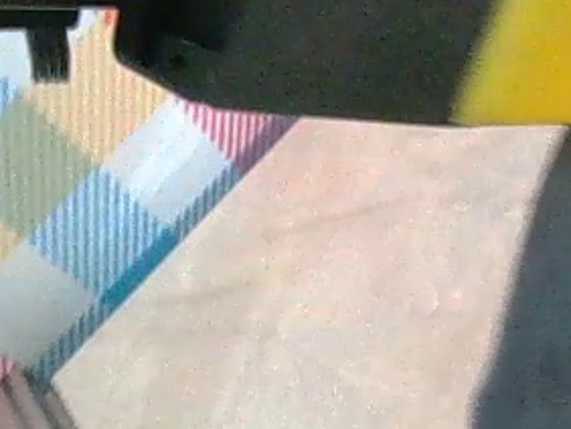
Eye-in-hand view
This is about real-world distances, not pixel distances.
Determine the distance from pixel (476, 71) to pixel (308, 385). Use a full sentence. In the real scene, pixel (476, 71) and pixel (308, 385) are separated by 423 mm, point to point.
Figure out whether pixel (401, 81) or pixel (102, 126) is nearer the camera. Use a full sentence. Between pixel (102, 126) and pixel (401, 81), the one that comes first in depth is pixel (401, 81).
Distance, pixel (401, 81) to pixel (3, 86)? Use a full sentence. Going straight from pixel (401, 81) to pixel (3, 86) covers 605 mm.
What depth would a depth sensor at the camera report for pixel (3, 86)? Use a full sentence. Relative to the camera, pixel (3, 86) sits at a depth of 647 mm.
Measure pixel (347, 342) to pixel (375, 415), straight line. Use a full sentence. The distance of pixel (347, 342) from pixel (375, 415) is about 64 mm.
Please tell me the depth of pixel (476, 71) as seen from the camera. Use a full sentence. Pixel (476, 71) is at a depth of 87 mm.
